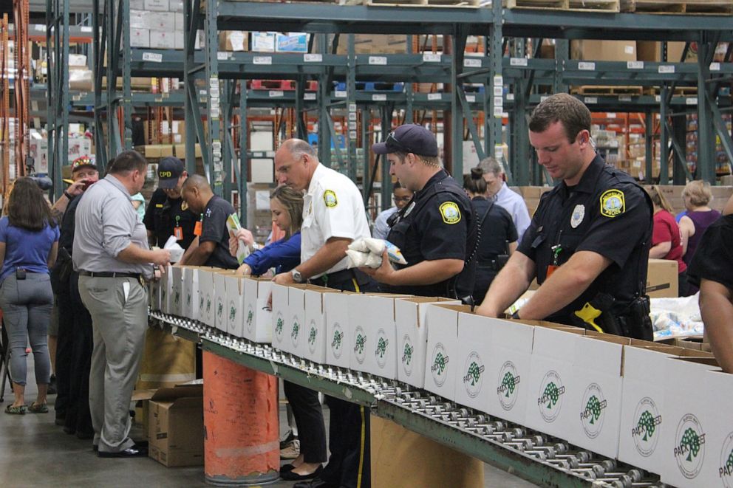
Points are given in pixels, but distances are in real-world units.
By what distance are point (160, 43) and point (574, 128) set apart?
384 inches

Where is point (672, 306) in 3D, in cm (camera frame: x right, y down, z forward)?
(197, 40, 655)

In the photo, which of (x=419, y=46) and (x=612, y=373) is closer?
(x=612, y=373)

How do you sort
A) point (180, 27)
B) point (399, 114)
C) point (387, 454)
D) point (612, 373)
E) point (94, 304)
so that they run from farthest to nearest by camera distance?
point (399, 114)
point (180, 27)
point (94, 304)
point (387, 454)
point (612, 373)

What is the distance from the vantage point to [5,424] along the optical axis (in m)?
8.10

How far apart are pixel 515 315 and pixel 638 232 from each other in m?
0.51

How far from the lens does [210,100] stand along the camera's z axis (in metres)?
9.41

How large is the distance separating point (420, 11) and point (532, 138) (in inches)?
279

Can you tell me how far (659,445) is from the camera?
2514 mm

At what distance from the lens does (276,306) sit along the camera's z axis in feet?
16.3

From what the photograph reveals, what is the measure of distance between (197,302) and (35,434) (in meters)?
2.31

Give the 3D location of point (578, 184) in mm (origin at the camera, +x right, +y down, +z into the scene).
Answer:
(745, -210, 3580)

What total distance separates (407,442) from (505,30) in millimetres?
8363

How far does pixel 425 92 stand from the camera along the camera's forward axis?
57.6ft

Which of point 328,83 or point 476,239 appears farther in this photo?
point 328,83

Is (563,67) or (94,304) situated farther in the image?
(563,67)

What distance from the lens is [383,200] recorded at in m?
17.0

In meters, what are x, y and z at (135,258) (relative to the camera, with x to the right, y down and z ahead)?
(-1.49, 0.09, 6.57)

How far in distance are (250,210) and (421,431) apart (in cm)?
1243

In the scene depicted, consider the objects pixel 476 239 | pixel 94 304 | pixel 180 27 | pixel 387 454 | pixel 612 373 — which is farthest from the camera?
pixel 180 27

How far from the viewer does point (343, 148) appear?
22797mm

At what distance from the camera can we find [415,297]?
3.95 m

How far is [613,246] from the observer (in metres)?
3.36
